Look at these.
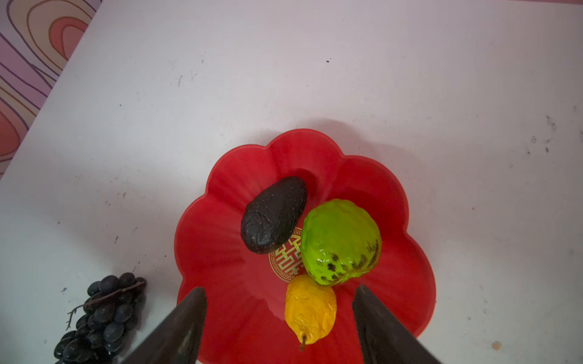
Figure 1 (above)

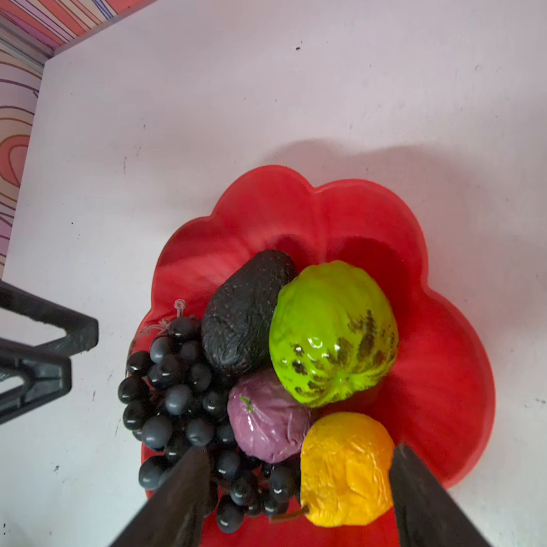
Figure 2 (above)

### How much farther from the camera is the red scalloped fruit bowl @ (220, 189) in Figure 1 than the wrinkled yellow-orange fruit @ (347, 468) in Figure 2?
8.6 centimeters

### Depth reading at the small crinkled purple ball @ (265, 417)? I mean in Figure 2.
18.9 centimeters

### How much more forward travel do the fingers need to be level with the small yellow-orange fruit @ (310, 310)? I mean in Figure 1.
5.3 centimeters

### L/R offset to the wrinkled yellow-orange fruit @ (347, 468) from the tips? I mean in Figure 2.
2.6 centimeters right

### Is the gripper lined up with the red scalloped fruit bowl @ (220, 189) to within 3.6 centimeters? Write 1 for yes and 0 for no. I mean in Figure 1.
0

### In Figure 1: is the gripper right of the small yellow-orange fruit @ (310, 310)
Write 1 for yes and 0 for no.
0

